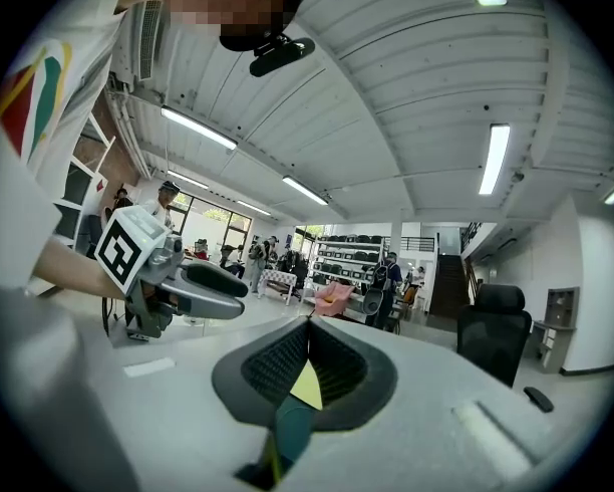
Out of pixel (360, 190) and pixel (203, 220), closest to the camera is pixel (360, 190).
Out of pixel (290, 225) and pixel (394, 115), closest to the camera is pixel (394, 115).
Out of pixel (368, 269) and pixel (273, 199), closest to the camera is pixel (368, 269).
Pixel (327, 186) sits 3.1 m from the camera.
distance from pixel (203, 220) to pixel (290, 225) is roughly 3.1 m
